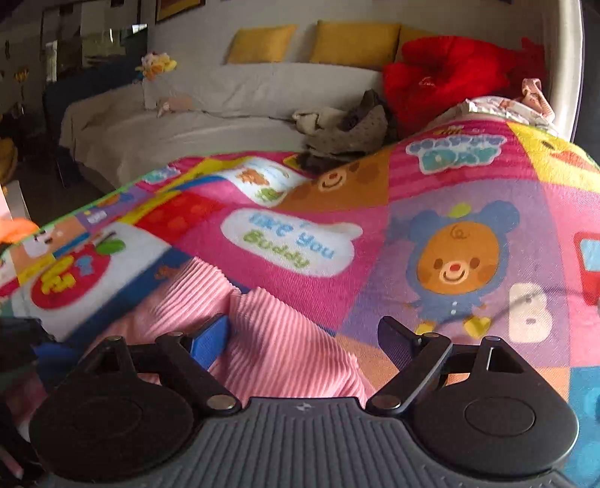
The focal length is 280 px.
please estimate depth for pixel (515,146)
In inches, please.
10.4 in

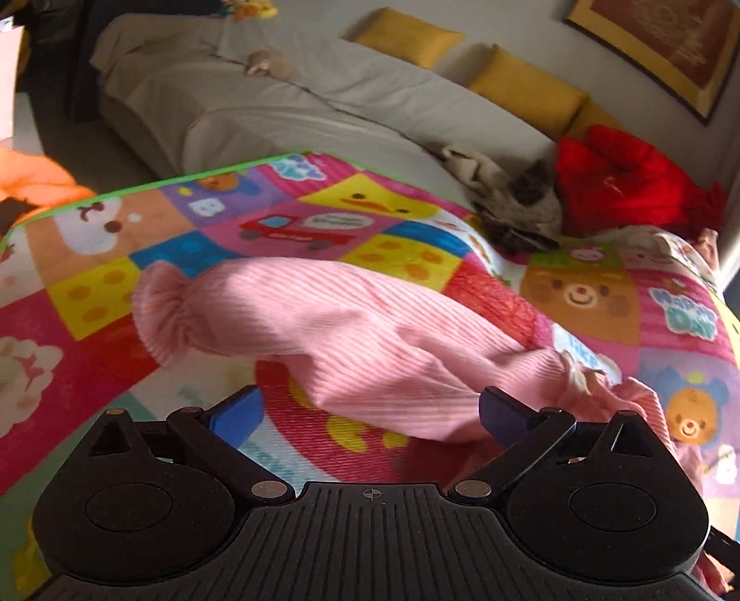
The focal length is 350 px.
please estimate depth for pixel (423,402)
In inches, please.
6.4 in

